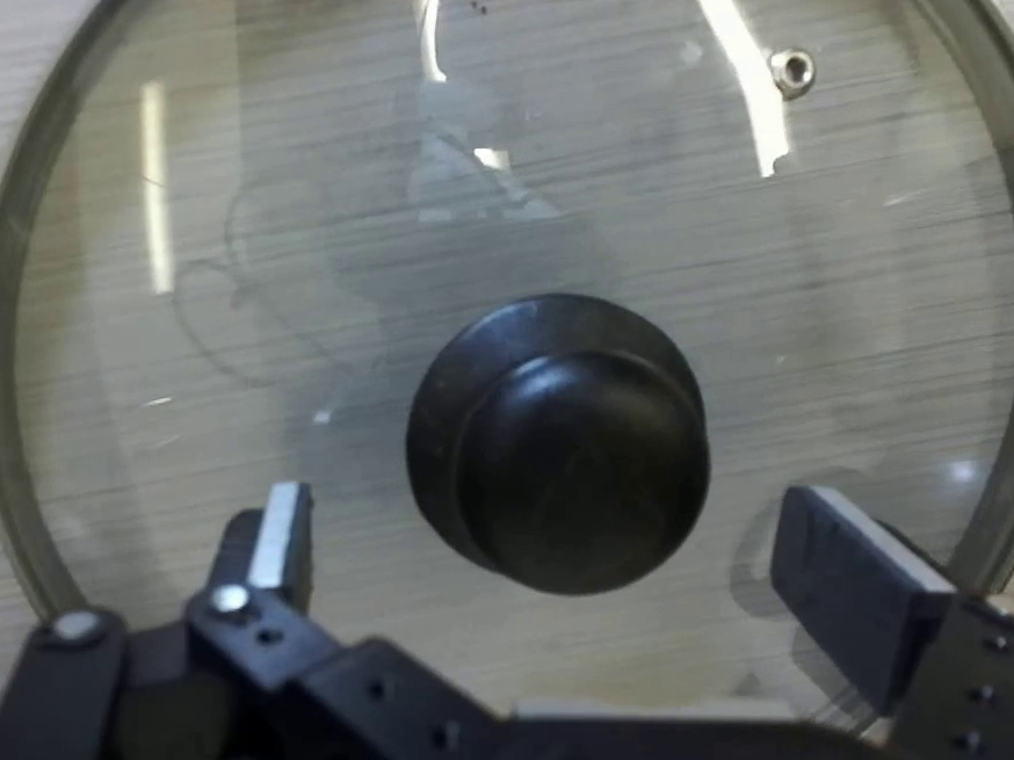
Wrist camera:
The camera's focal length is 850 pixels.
The breadth of the black knob seen at (x=557, y=444) is about 0.056 m.
Comparing the lid seen at (x=314, y=175) and the black knob seen at (x=557, y=444), the smaller distance from the camera belongs to the black knob.
